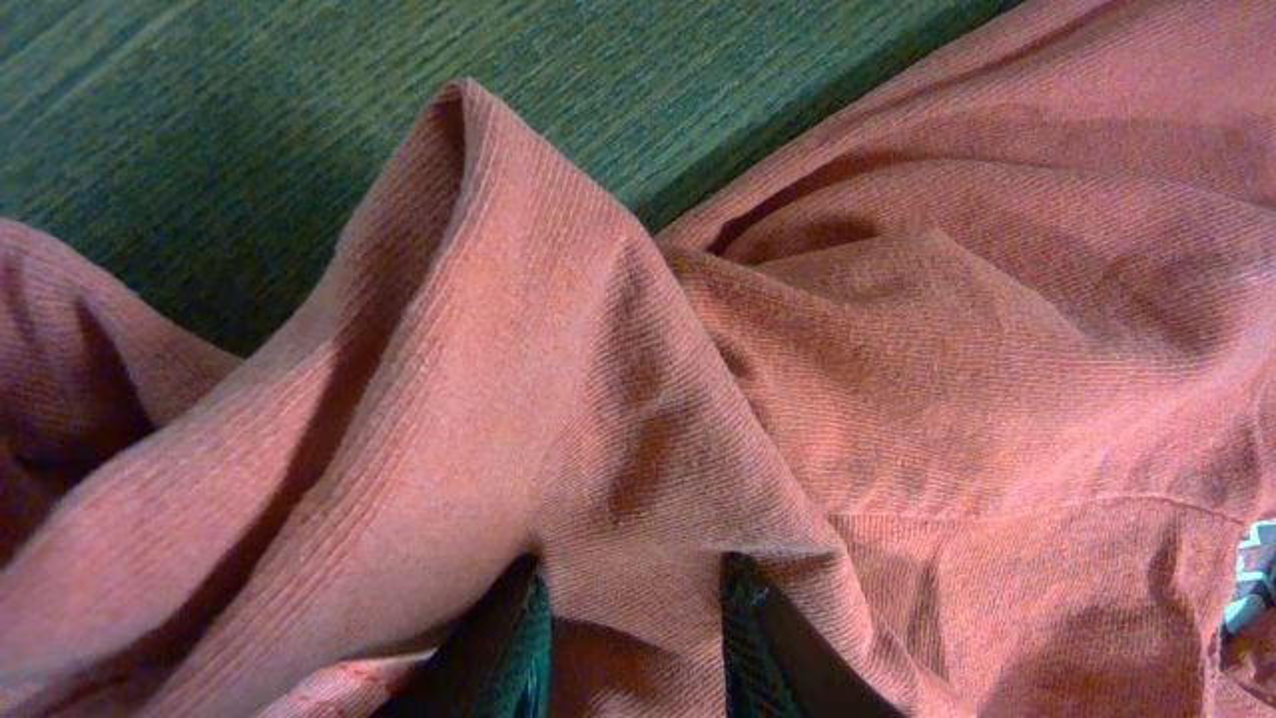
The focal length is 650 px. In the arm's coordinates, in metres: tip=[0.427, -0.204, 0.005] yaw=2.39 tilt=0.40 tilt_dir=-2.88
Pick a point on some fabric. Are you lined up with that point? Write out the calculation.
Fabric: pixel (906, 385)
Spot straight below the gripper: (633, 588)
Error right in the picture ≈ 0.039 m
Error up in the picture ≈ 0.031 m
Picture right, in the arm's axes = (cos(yaw), sin(yaw)) = (cos(2.39), sin(2.39)) = (-0.731, 0.683)
Picture up, in the arm's axes = (-sin(yaw), cos(yaw)) = (-0.683, -0.731)
Move = error right × picture right + error up × picture up = 0.039 × (-0.731, 0.683) + 0.031 × (-0.683, -0.731) = (-0.050, 0.004) m
New position = tip + move = (0.427, -0.204) + (-0.050, 0.004) = (0.377, -0.200) m
Length of the move = √((-0.050)² + 0.004²) = 0.050 m
Lined up (within 0.02 m)? 0.050 ≥ 0.02, so no
